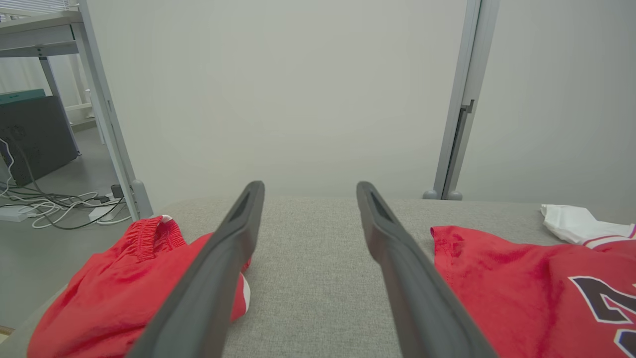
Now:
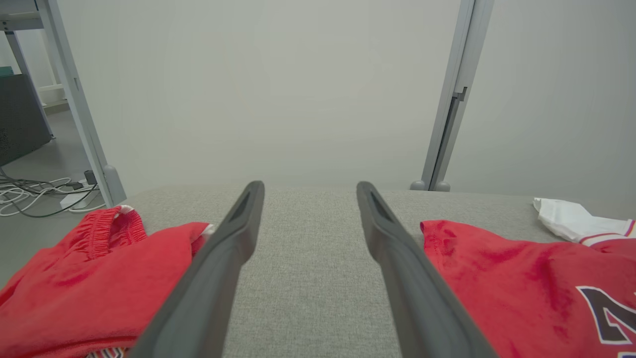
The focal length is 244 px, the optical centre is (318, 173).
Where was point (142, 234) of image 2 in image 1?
[181, 241]
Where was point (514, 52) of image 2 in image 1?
[518, 66]
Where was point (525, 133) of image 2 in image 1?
[534, 142]
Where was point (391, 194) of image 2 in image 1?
[403, 203]
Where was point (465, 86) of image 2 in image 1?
[472, 99]
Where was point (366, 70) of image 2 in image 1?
[377, 87]
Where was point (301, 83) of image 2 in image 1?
[315, 100]
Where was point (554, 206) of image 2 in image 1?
[559, 211]
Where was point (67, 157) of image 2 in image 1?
[93, 173]
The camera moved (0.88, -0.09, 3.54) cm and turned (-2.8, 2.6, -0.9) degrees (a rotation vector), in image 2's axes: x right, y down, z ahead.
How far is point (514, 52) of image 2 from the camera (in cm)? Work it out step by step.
Match in image 1: (518, 66)
Lens distortion: too large to triangulate
Depth ≈ 54.1 cm
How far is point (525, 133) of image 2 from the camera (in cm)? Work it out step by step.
Match in image 1: (534, 142)
Lens distortion: too large to triangulate
Depth ≈ 62.1 cm
